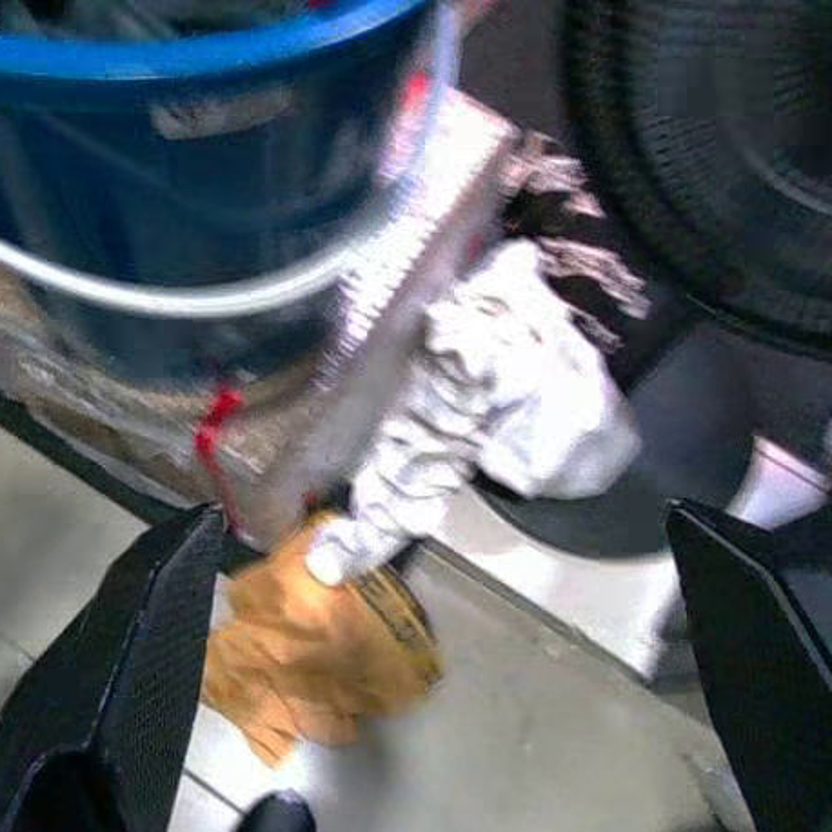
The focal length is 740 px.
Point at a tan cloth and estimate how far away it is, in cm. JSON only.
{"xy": [315, 654], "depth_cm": 63.0}
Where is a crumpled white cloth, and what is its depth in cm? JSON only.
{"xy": [504, 409], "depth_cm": 62.0}
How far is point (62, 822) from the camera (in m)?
0.07
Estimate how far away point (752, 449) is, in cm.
72.5
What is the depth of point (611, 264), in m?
0.69
